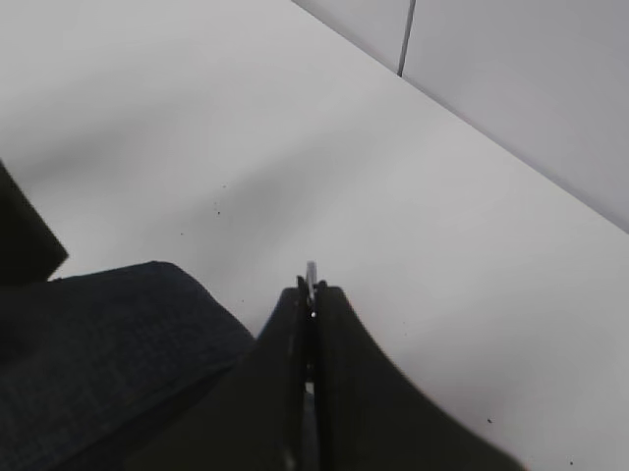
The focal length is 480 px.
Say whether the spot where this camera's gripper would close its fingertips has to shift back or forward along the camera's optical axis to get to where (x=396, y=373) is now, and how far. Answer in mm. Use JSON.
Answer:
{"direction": "back", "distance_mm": 41}

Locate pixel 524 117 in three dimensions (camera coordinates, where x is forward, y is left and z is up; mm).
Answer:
(394, -168, 81)

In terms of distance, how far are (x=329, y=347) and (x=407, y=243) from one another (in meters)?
0.289

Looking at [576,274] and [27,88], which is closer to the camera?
[576,274]

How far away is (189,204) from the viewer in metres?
0.398

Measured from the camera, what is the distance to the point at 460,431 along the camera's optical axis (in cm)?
6.4

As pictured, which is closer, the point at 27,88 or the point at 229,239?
the point at 229,239

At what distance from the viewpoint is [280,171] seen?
416 mm

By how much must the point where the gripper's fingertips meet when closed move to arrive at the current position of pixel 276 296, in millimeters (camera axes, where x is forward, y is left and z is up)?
(225, 28, -32)

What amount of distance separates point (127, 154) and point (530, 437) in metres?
0.377

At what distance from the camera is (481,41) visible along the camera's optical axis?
390mm

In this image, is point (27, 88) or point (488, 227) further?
point (27, 88)

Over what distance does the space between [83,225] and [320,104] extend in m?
0.235

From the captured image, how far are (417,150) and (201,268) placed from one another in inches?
8.23

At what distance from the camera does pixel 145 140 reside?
1.447 ft

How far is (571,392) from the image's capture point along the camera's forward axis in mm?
302

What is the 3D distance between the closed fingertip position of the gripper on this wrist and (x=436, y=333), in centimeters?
22.8

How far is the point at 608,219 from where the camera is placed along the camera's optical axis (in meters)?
0.377

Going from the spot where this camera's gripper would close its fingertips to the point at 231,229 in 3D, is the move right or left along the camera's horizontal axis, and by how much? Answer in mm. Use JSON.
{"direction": "left", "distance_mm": 67}

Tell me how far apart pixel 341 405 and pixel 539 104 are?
36.8 cm

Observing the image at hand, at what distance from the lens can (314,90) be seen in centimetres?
47.5

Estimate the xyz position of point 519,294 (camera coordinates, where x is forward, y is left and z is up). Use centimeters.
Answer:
(34.1, -14.2, -5.5)

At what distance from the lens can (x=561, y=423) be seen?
29.2cm

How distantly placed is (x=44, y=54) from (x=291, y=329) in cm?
54.9

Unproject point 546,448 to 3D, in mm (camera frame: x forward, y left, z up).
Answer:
(284, -134, -135)
